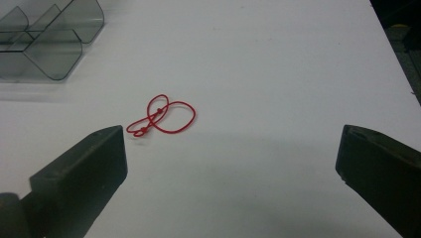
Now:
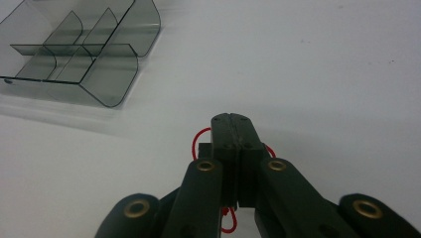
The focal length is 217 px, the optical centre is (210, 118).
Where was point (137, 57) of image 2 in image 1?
[81, 42]
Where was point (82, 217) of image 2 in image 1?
[22, 165]
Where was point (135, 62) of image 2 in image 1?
[79, 46]
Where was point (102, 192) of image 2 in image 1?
[43, 145]
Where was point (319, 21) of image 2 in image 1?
[227, 16]
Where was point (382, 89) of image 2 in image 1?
[263, 56]
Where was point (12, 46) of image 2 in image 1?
out of view
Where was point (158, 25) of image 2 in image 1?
[101, 20]
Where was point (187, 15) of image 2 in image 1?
[128, 14]
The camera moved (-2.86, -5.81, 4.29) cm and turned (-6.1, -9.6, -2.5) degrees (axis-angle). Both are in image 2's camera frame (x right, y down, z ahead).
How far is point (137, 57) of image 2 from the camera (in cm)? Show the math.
In image 1: (81, 42)
Lens distortion: small
With the camera's turn undone = (81, 42) rotated by (6.1, 9.6, 2.5) degrees = (126, 18)
Shift in y = 18 - 57 = -39 px
Pixels from centre = 18 - 118 = -100 px
Depth = (focal length · move down - pixels from centre · move ahead) / shift = (217 · (-5.81) - (-100) · 4.29) / (-39) = (-1260.77 - (-429)) / (-39) = -831.77 / (-39) = 21.3 cm
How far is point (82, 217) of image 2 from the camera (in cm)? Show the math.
In image 1: (22, 165)
Lens distortion: small
With the camera's turn undone = (22, 165) rotated by (6.1, 9.6, 2.5) degrees = (79, 131)
Shift in y = 131 - 217 = -86 px
Pixels from centre = 131 - 118 = 13 px
Depth = (focal length · move down - pixels from centre · move ahead) / shift = (217 · (-5.81) - 13 · 4.29) / (-86) = (-1260.77 - 55.77) / (-86) = -1316.54 / (-86) = 15.3 cm
